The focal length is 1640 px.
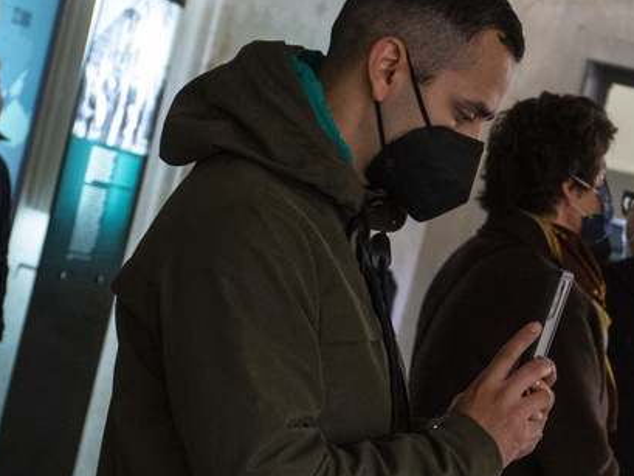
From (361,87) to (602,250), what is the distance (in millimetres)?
2815

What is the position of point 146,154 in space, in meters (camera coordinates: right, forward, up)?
(-0.75, 7.30, 0.37)

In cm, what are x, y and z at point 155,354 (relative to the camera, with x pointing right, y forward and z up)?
(-17, 169, -12)

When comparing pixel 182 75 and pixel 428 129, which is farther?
pixel 182 75

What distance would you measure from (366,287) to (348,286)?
72 millimetres

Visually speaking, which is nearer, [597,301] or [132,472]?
[132,472]

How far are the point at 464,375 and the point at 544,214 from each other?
15.9 inches

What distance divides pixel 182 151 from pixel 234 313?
9.6 inches

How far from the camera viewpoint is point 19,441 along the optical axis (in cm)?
684

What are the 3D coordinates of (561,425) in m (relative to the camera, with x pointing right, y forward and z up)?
(0.45, 3.02, -0.35)

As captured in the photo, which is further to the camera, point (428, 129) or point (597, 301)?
point (597, 301)

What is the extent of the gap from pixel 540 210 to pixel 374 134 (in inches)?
57.4

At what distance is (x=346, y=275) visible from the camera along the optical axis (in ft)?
5.62

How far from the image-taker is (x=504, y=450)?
1.82 m

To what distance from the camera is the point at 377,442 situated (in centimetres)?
172

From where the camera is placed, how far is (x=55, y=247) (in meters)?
6.69

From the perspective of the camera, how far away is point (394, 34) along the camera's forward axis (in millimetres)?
1822

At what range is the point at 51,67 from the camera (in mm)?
6447

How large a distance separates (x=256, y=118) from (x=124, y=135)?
5418mm

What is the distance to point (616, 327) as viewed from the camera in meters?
4.17

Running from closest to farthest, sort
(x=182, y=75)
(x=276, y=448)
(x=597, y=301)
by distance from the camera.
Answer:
(x=276, y=448) < (x=597, y=301) < (x=182, y=75)

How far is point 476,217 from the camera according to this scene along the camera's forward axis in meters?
8.74

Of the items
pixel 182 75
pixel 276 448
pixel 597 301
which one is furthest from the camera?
pixel 182 75
